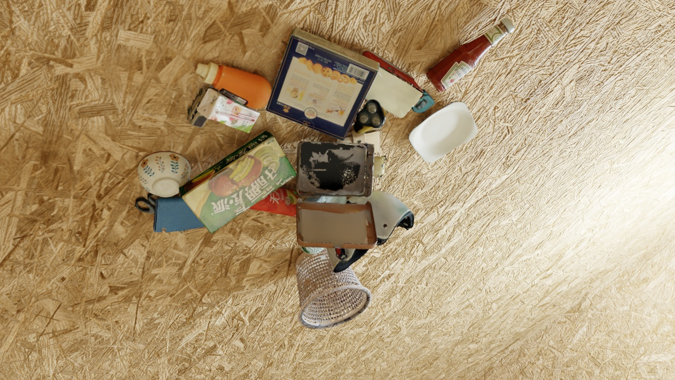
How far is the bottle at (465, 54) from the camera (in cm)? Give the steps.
Endpoints: (432, 83), (511, 21)
Physical size ≈ 22.2 cm
Size in pixels = √((511 − 432)² + (83 − 21)²) = 100 px
Focal length ≈ 480 px
Depth = focal length × physical size ÷ size in pixels = 480 × 22.2 ÷ 100 = 106.6 cm
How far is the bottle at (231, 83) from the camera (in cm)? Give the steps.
Endpoints: (198, 63), (268, 102)
Physical size ≈ 15.6 cm
Size in pixels = √((268 − 198)² + (102 − 63)²) = 80 px
Depth = focal length × physical size ÷ size in pixels = 480 × 15.6 ÷ 80 = 93.6 cm
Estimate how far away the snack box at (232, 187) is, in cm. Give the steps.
Endpoints: (192, 211), (282, 150)
Physical size ≈ 24.4 cm
Size in pixels = √((282 − 192)² + (211 − 150)²) = 109 px
Depth = focal length × physical size ÷ size in pixels = 480 × 24.4 ÷ 109 = 107.4 cm
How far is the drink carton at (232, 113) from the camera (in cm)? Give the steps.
Endpoints: (201, 99), (253, 125)
Physical size ≈ 11.7 cm
Size in pixels = √((253 − 201)² + (125 − 99)²) = 58 px
Depth = focal length × physical size ÷ size in pixels = 480 × 11.7 ÷ 58 = 96.8 cm
